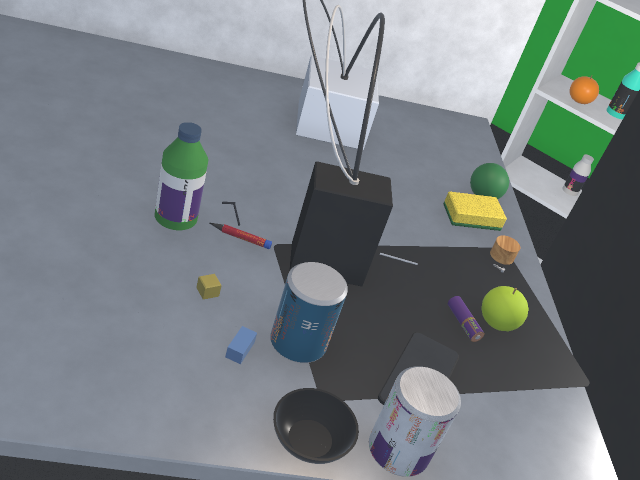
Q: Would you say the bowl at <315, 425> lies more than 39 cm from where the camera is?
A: yes
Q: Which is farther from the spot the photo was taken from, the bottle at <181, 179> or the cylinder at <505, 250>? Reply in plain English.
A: In this photo, of the bottle at <181, 179> and the cylinder at <505, 250>, the more distant one is the cylinder.
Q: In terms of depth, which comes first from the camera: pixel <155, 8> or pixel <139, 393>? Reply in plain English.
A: Between pixel <155, 8> and pixel <139, 393>, the one closer to the camera is pixel <139, 393>.
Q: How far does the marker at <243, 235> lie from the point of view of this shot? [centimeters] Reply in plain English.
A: Along the camera's viewing axis, the marker at <243, 235> is 110 cm out.
